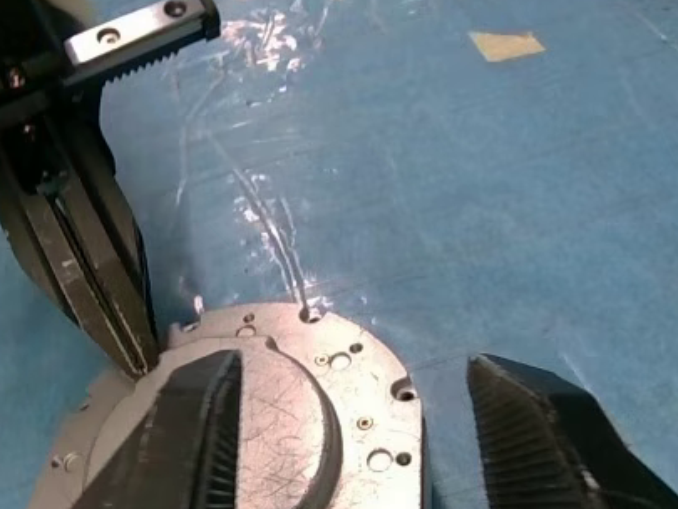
The picture puts the spot at (156, 195) at a depth of 286 mm.
Between the spot at (494, 37) and the spot at (290, 198), the distance is 129 mm.
Measured from the camera, the spot at (41, 349) is 236 mm away.
Seen from the camera, the spot at (506, 2) lies at a depth of 340 mm.
The estimated distance from the spot at (41, 349) to the spot at (156, 195) is 85 mm.
The depth of the spot at (494, 37) exceeds that of the spot at (585, 335) by 115 mm.
distance from the spot at (15, 401) to the spot at (585, 335) is roughly 190 mm
Between the spot at (290, 198) and the spot at (15, 401), the one lying at greater depth is the spot at (290, 198).
